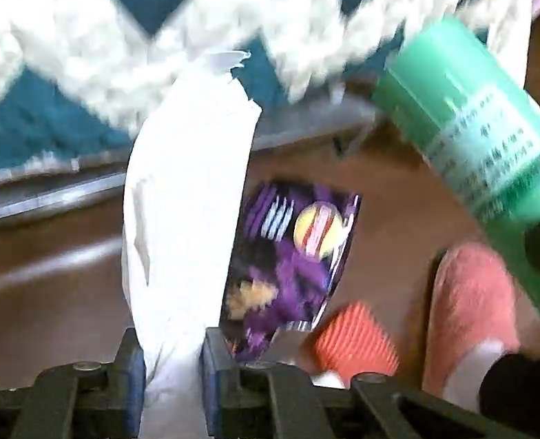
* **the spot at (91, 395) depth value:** 9.6 cm
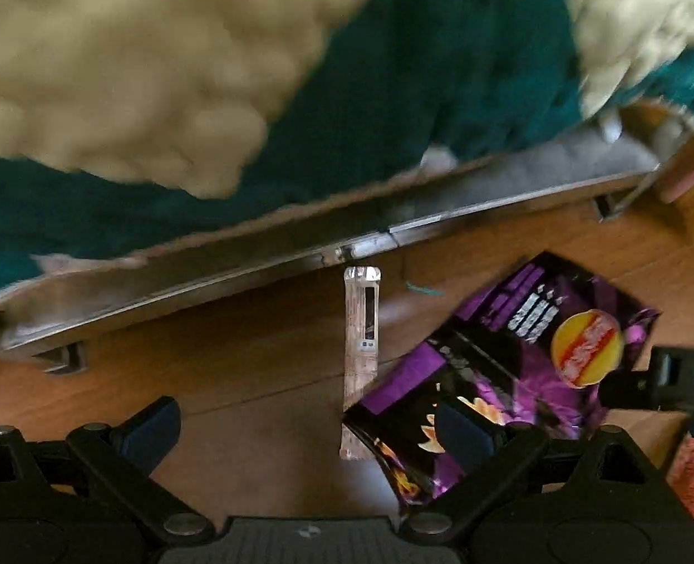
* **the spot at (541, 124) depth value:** 12.5 cm
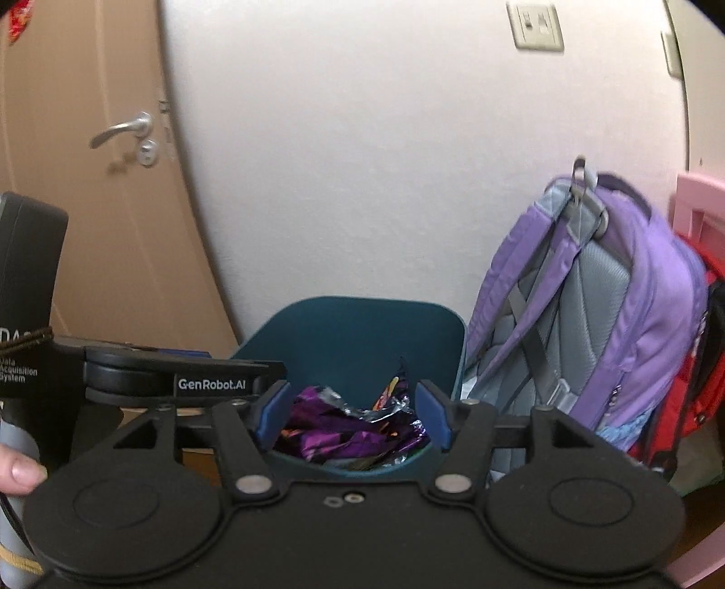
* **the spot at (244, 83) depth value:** 52.4 cm
